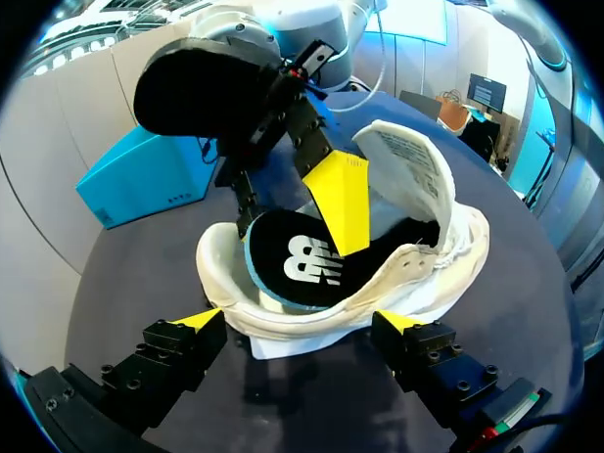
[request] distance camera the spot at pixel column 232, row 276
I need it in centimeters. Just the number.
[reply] 11.3
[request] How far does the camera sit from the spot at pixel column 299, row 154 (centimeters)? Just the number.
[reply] 10.0
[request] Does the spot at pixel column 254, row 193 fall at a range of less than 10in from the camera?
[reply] Yes.
